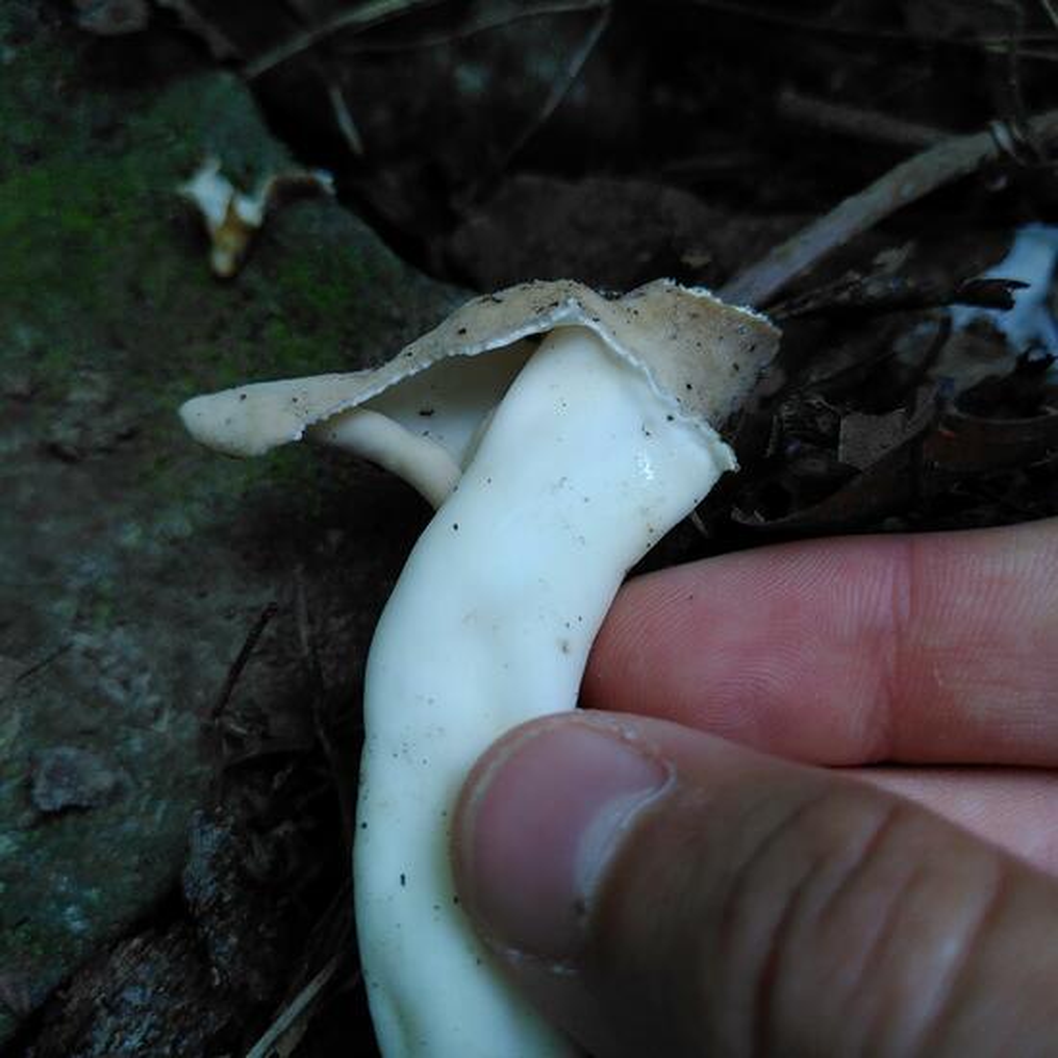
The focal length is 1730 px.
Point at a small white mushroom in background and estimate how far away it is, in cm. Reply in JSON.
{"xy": [243, 208], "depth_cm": 15.8}
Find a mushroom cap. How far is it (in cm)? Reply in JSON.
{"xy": [499, 326], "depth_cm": 12.7}
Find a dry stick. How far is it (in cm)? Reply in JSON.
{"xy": [243, 658], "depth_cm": 13.7}
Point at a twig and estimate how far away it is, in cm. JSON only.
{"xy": [318, 701], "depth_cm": 14.0}
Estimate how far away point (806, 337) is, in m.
0.155
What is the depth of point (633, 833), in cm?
11.9
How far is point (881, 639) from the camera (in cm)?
14.5
